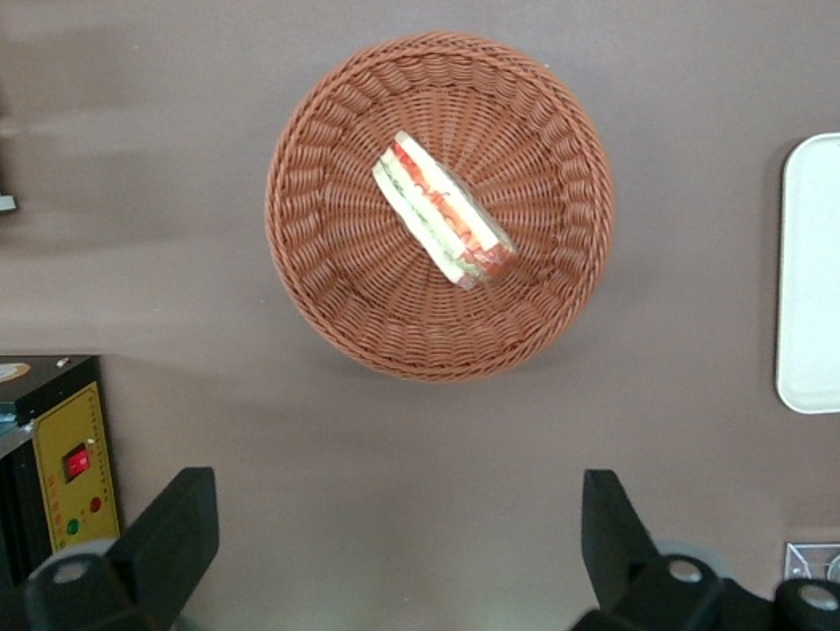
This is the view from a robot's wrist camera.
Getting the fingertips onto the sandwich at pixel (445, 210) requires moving 1 cm right, 5 cm up and 32 cm forward.
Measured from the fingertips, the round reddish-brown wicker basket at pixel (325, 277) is 42 cm away.
